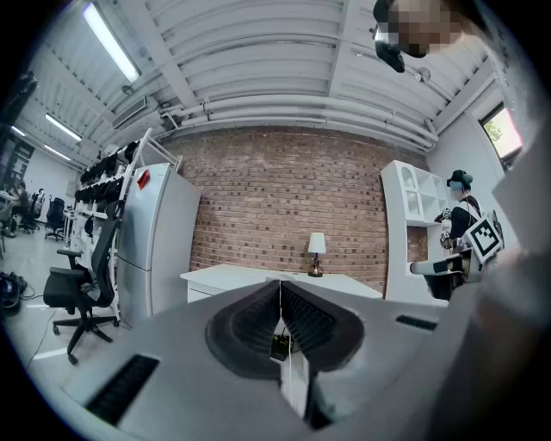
In camera coordinates, the spot at (370, 259) has a depth of 1.15 m.
In camera coordinates, the spot at (201, 120) has a depth of 1.32 m.
In camera coordinates, the spot at (335, 270) has a depth of 1.16 m.
In camera coordinates, the spot at (321, 165) has a depth of 1.37 m.
In camera coordinates, the spot at (278, 246) has a depth of 1.23 m.
In camera coordinates, the spot at (225, 226) has a depth of 1.29 m.
